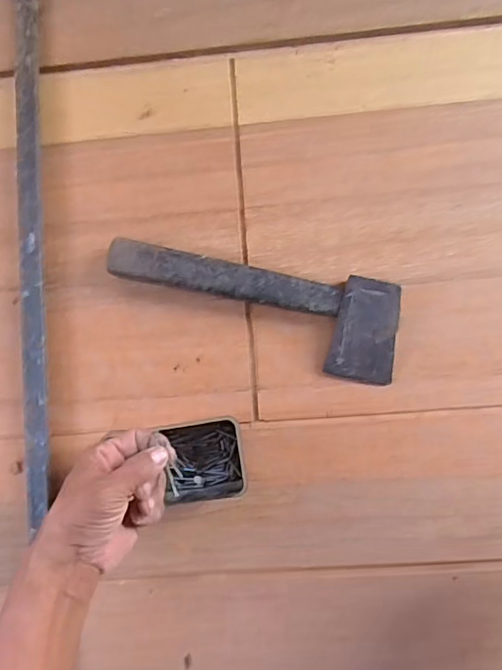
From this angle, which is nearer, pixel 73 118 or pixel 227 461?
pixel 227 461

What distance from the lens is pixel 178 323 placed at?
0.593m

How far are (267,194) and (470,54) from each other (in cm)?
27.6

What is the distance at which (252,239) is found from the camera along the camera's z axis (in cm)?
59.5

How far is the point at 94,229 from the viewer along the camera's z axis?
1.993 feet

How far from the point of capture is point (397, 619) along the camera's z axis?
53.0 centimetres

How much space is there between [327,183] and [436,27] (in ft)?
0.706

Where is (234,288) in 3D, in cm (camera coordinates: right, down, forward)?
(-1.7, -5.0, 55.9)

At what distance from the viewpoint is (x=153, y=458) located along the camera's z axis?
0.420 m

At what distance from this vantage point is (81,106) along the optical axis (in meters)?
0.613

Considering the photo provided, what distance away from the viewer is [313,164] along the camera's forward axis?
598 mm

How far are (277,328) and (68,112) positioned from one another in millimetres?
357

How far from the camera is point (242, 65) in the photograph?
2.004 ft

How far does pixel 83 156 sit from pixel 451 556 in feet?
1.989

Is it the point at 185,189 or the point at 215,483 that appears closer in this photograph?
the point at 215,483

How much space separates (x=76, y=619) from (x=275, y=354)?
312 mm

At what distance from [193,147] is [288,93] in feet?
0.415

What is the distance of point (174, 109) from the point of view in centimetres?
61.2

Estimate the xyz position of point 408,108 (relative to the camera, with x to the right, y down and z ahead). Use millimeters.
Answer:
(179, -258, 588)

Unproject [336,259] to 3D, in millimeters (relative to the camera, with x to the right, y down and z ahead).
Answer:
(96, -85, 582)
